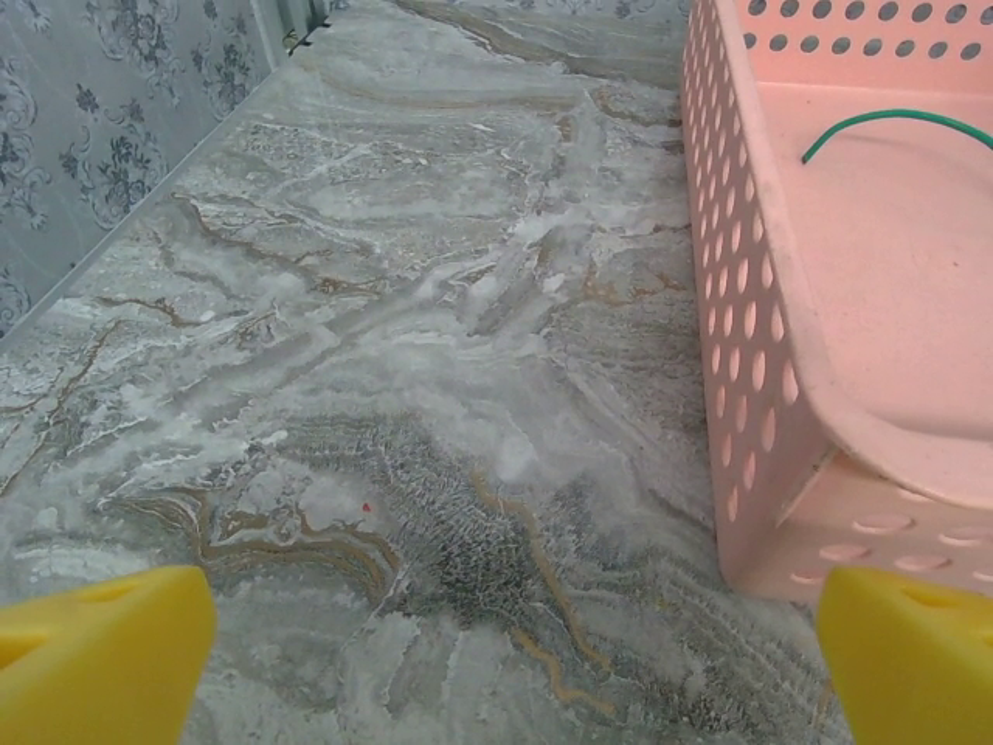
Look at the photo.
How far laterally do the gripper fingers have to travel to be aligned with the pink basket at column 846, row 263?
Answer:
125 mm to the right
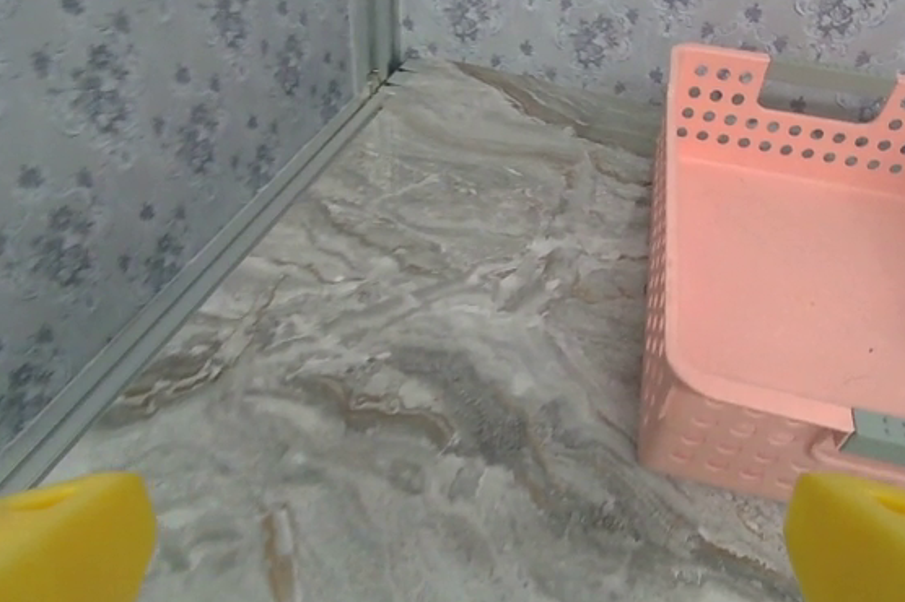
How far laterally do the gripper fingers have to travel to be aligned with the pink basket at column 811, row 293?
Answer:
205 mm to the right
